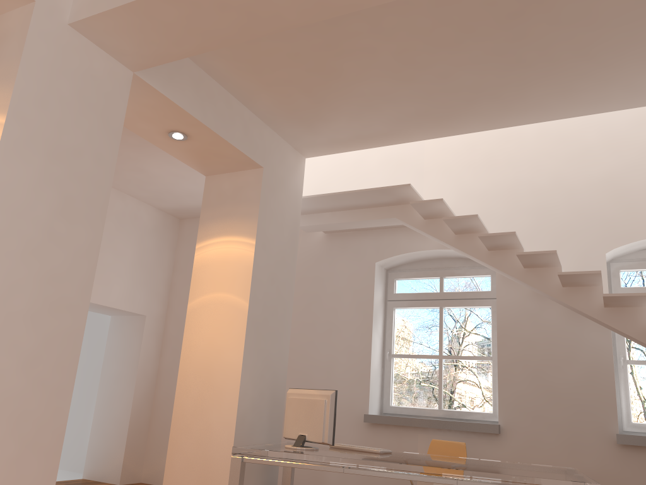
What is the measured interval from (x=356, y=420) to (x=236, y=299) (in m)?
2.14

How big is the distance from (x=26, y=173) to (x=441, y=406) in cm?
453

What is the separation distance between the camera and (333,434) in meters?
3.92

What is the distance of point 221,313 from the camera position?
4608 mm

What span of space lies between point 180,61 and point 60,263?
1.74 m

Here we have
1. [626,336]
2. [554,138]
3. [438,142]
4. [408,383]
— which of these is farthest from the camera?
[408,383]

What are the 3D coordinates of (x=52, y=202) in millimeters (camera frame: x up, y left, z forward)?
(212, 1432, 2964)

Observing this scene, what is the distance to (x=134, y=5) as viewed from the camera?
2932mm

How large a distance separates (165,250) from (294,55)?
4272mm

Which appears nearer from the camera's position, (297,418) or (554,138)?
(297,418)

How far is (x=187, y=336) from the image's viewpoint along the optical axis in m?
4.70

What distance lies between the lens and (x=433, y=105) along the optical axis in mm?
4427

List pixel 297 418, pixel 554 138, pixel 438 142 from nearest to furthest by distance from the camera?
pixel 297 418, pixel 554 138, pixel 438 142

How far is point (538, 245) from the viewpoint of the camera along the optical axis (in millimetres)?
5490

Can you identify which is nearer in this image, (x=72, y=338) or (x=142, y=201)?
(x=72, y=338)

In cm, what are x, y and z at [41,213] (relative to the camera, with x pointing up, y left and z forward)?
(15, 146, 290)

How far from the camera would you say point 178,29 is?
10.2ft

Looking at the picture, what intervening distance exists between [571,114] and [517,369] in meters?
2.36

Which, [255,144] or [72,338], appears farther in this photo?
[255,144]

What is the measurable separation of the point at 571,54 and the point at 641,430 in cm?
338

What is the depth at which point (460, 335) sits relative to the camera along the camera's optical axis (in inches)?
302

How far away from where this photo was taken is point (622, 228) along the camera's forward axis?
5191mm

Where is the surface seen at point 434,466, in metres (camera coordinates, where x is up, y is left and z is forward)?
(-1.36, -0.68, 3.40)
